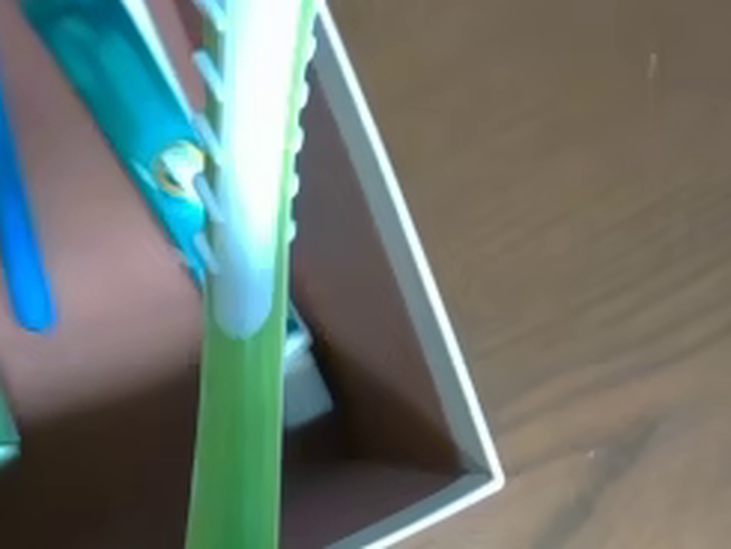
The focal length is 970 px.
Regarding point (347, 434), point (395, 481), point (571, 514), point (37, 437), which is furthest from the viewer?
point (571, 514)

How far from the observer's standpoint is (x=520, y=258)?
0.316 m

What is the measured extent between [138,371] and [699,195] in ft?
0.632

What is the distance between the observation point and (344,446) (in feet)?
0.917

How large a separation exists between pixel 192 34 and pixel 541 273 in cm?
13.0

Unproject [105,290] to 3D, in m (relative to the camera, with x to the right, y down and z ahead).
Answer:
(-0.074, 0.005, 0.267)

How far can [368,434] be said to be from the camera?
26.1 centimetres

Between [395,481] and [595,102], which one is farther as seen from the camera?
[595,102]

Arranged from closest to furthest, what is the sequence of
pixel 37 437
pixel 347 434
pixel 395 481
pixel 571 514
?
pixel 395 481
pixel 37 437
pixel 347 434
pixel 571 514

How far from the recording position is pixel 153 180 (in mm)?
265

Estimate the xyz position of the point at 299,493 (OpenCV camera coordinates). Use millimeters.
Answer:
(-18, 58, 253)

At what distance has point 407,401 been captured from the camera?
228 mm

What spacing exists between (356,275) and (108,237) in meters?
0.081

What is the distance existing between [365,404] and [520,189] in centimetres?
10.0

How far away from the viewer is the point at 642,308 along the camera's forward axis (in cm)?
32.8

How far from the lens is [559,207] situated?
32.2cm

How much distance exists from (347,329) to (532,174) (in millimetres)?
101

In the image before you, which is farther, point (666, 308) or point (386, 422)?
point (666, 308)

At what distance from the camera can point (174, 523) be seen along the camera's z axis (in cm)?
26.6

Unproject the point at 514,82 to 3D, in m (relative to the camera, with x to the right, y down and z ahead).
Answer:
(0.045, -0.060, 0.321)

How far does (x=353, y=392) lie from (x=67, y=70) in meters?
0.120

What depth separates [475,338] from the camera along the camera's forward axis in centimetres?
30.8
